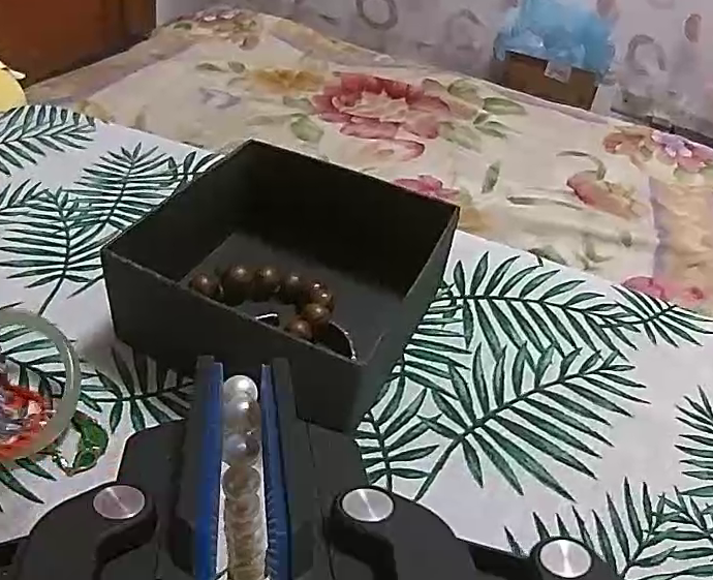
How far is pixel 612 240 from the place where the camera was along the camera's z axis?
96.2 centimetres

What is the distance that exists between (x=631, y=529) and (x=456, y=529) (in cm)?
8.3

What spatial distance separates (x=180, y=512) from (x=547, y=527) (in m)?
0.214

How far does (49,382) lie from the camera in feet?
0.892

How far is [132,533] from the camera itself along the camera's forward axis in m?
0.073

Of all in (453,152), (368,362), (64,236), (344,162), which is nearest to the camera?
(368,362)

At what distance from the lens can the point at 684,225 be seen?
1.037m

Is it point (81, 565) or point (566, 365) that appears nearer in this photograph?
point (81, 565)

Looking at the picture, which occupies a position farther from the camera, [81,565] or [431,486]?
[431,486]

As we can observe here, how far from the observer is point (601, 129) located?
1.283m

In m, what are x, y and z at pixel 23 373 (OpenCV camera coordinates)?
(-0.156, 0.043, 0.273)

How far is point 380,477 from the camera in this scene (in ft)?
0.862

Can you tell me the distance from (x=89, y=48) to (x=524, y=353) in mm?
1292

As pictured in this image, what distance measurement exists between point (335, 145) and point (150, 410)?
0.875 meters

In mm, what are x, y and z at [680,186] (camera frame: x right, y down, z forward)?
(659, -186, 1152)

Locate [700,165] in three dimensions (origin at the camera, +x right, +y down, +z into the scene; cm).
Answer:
(76.0, -24.2, 122.6)

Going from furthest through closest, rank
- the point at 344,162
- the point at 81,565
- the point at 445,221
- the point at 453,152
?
1. the point at 453,152
2. the point at 344,162
3. the point at 445,221
4. the point at 81,565

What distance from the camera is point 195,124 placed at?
3.486 feet

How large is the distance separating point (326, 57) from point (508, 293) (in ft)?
3.788

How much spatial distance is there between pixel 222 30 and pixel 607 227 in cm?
95.7

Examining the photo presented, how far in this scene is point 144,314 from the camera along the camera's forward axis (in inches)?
10.81

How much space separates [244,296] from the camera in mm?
330

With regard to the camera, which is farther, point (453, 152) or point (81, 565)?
point (453, 152)
